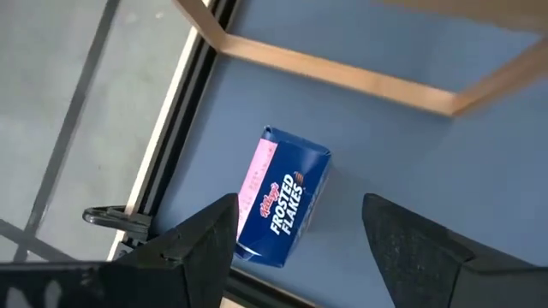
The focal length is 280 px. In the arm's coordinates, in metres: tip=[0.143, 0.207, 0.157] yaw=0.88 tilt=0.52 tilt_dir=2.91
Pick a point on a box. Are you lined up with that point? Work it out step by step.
Box: pixel (284, 180)
Spot straight below the gripper: (316, 200)
Gap right in the picture: about -0.017 m
Gap up in the picture: about 0.011 m
Picture right, in the arm's axes = (cos(yaw), sin(yaw)) = (cos(0.88), sin(0.88)) = (0.637, 0.771)
Picture up, in the arm's axes = (-sin(yaw), cos(yaw)) = (-0.771, 0.637)
Move = gap right * picture right + gap up * picture up = -0.017 * (0.637, 0.771) + 0.011 * (-0.771, 0.637) = (-0.019, -0.006) m
Goal = tip + move = (0.143, 0.207) + (-0.019, -0.006) = (0.124, 0.201) m
Length of the move = sqrt((-0.019)^2 + (-0.006)^2) = 0.01992 m
Lined up (within 0.02 m)? 0.01992 < 0.02, so yes
